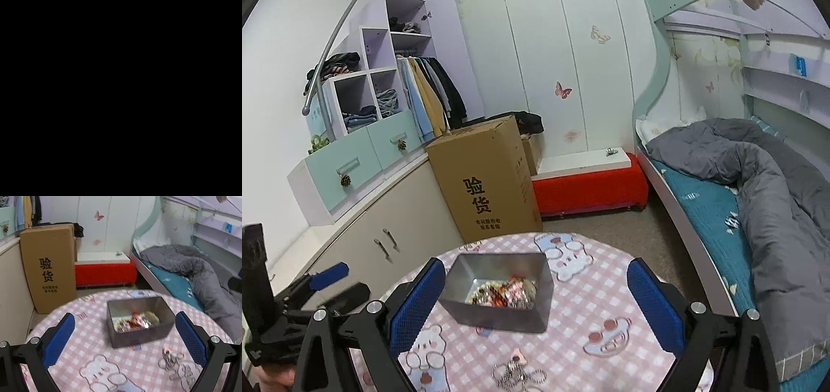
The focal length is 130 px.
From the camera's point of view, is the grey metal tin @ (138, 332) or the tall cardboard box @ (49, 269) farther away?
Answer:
The tall cardboard box.
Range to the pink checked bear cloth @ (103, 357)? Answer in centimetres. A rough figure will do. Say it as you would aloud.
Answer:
Twenty-five centimetres.
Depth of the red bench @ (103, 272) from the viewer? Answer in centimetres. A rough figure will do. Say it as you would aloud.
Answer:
One hundred forty-eight centimetres.
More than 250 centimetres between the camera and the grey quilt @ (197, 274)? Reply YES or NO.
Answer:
NO.
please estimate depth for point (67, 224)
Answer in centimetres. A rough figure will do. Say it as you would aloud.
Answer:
One hundred one centimetres.
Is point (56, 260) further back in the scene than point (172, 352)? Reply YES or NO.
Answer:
YES.
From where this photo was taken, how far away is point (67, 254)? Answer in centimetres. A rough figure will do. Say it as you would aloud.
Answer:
Ninety-two centimetres.
